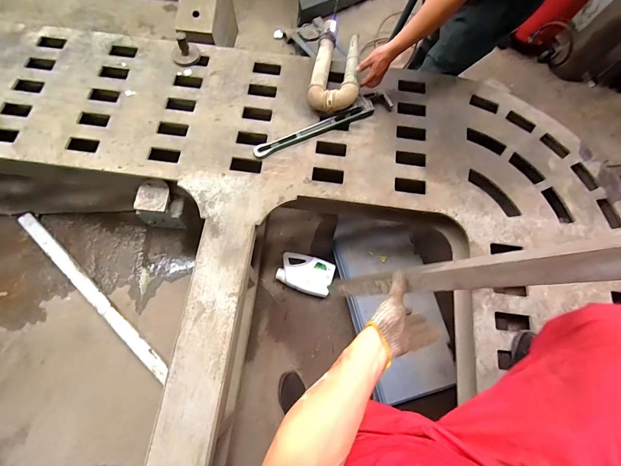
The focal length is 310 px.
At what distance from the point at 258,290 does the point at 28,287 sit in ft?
3.177

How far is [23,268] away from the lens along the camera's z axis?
1.358 meters

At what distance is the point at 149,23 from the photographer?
6.056 feet

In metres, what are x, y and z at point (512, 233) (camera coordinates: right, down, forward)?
(0.671, 0.003, 1.041)

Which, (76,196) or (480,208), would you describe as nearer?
(480,208)

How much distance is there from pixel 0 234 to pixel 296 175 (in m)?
1.380

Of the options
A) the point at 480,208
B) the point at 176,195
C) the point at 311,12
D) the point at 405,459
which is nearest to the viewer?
the point at 405,459

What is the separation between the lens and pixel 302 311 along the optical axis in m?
1.451

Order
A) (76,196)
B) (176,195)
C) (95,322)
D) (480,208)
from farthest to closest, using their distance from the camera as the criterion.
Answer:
1. (76,196)
2. (95,322)
3. (176,195)
4. (480,208)

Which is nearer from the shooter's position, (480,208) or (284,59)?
(480,208)

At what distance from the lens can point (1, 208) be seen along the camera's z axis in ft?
4.637

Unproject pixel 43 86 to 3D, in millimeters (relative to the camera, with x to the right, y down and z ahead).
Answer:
(-991, -544, 1165)

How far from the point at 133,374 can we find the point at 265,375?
53.8 centimetres

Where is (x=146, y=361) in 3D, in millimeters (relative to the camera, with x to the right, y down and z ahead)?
(-657, 515, 1261)

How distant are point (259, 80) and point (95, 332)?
3.981 ft

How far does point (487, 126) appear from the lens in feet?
3.910

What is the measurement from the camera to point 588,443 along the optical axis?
1.420ft

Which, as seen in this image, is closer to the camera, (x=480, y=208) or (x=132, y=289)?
(x=480, y=208)

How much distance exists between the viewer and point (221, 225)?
3.293 feet

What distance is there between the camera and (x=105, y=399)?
125.9cm

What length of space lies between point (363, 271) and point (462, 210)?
0.511m

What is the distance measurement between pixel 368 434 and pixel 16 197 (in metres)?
1.753

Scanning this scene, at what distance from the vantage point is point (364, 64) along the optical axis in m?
1.047
